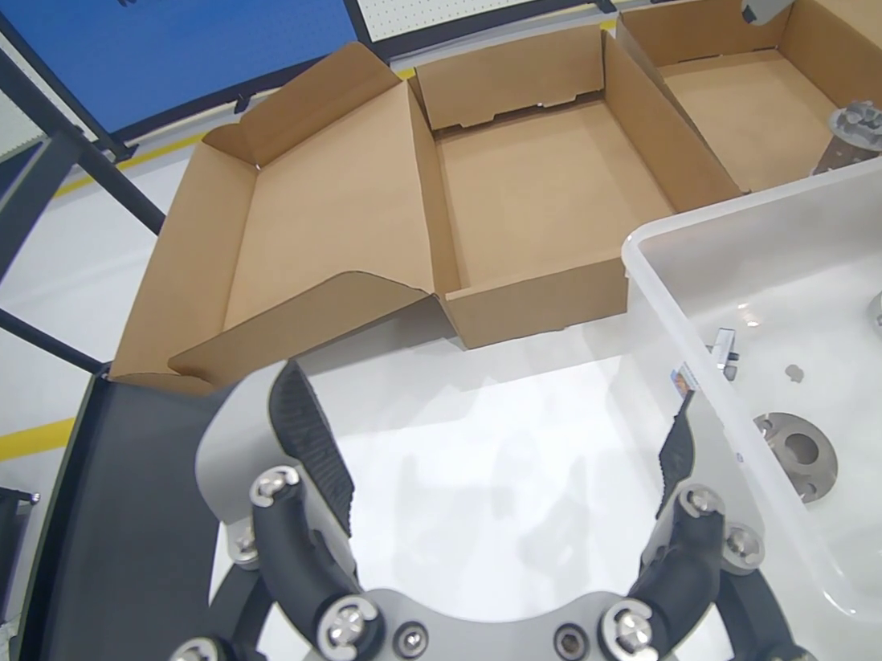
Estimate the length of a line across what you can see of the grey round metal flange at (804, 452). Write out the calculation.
Physical size ≈ 5.0 cm
Edges: (781, 413), (828, 492)
Apparent size = √((828 - 781)² + (492 - 413)²) = 92 px
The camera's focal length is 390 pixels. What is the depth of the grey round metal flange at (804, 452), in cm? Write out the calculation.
Depth = focal length × physical size / apparent size = 390 × 5.0 / 92 = 21.2 cm
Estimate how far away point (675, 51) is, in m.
0.435
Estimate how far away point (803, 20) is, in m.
0.362
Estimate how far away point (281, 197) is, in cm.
37.9
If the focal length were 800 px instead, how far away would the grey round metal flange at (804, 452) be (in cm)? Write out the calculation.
Depth = focal length × physical size / apparent size = 800 × 5.0 / 92 = 43.5 cm
